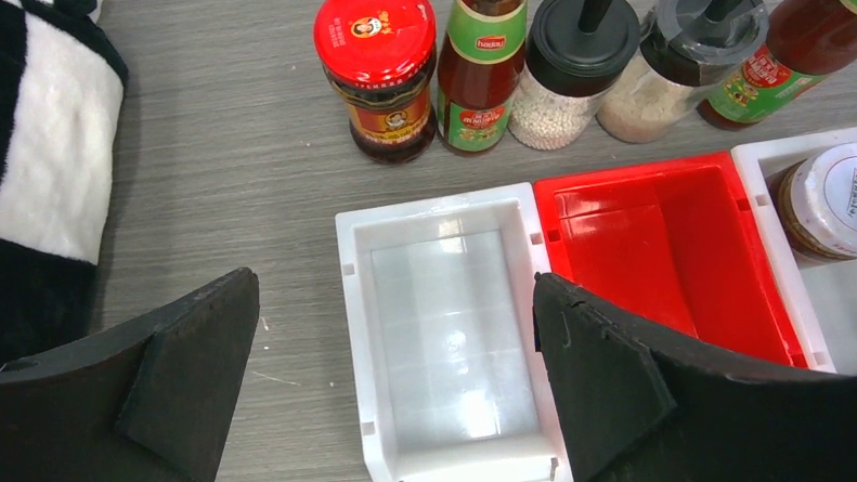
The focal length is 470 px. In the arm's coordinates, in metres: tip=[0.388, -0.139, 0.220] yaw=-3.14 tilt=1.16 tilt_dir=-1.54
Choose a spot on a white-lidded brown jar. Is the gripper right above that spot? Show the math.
White-lidded brown jar: pixel (816, 190)
Spot straight below the gripper: (413, 328)
Error right in the picture ≈ 0.218 m
Error up in the picture ≈ 0.065 m
Picture right, in the arm's axes = (cos(yaw), sin(yaw)) = (cos(-3.14), sin(-3.14)) = (-1.000, -0.002)
Picture up, in the arm's axes = (-sin(yaw), cos(yaw)) = (0.002, -1.000)
Move = error right × picture right + error up × picture up = 0.218 × (-1.000, -0.002) + 0.065 × (0.002, -1.000) = (-0.218, -0.065) m
Goal = tip + move = (0.388, -0.139) + (-0.218, -0.065) = (0.170, -0.204) m
Length of the move = √((-0.218)² + (-0.065)²) = 0.227 m
Lined up (within 0.02 m)? 0.227 ≥ 0.02, so no
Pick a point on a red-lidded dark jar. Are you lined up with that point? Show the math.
Red-lidded dark jar: pixel (375, 16)
Spot straight below the gripper: (413, 328)
Error right in the picture ≈ -0.016 m
Error up in the picture ≈ 0.151 m
Picture right, in the arm's axes = (cos(yaw), sin(yaw)) = (cos(-3.14), sin(-3.14)) = (-1.000, -0.002)
Picture up, in the arm's axes = (-sin(yaw), cos(yaw)) = (0.002, -1.000)
Move = error right × picture right + error up × picture up = -0.016 × (-1.000, -0.002) + 0.151 × (0.002, -1.000) = (0.016, -0.151) m
Goal = tip + move = (0.388, -0.139) + (0.016, -0.151) = (0.404, -0.290) m
Length of the move = √(0.016² + (-0.151)²) = 0.152 m
Lined up (within 0.02 m)? 0.152 ≥ 0.02, so no
